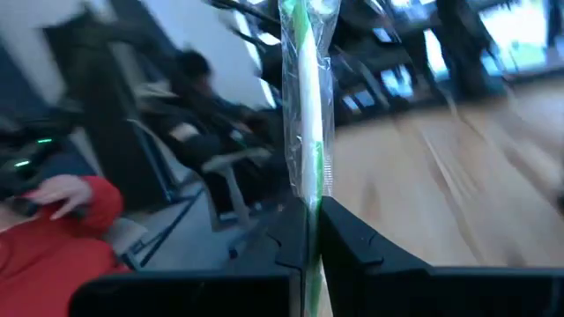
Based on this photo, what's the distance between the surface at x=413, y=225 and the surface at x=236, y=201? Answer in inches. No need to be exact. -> 38 inches.
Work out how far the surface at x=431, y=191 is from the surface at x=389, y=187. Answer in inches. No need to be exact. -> 2 inches.
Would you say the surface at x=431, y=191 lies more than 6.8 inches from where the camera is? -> Yes.
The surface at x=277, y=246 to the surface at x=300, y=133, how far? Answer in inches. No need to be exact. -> 2 inches.
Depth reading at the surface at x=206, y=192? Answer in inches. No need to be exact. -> 50 inches.
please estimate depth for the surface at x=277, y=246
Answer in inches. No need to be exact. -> 3 inches.
